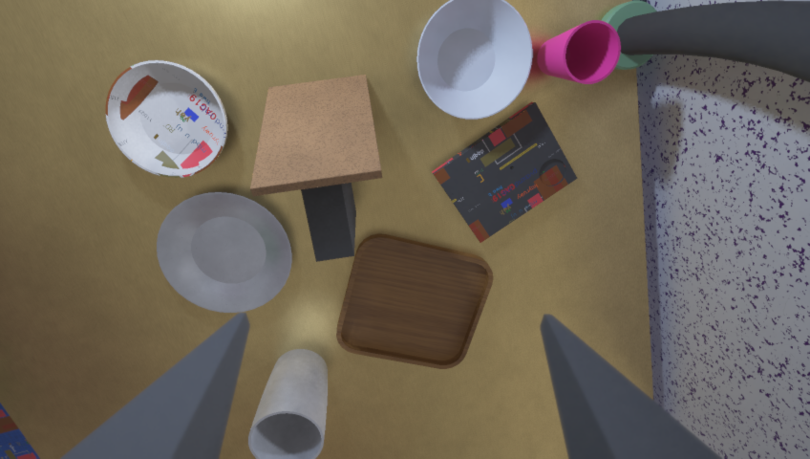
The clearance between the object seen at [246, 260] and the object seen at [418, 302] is 9.4 centimetres.
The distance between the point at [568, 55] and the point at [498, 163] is 18.2 centimetres.
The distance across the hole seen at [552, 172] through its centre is 4.3 centimetres.
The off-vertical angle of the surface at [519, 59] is 33 degrees.
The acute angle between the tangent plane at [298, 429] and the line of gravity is 2 degrees.
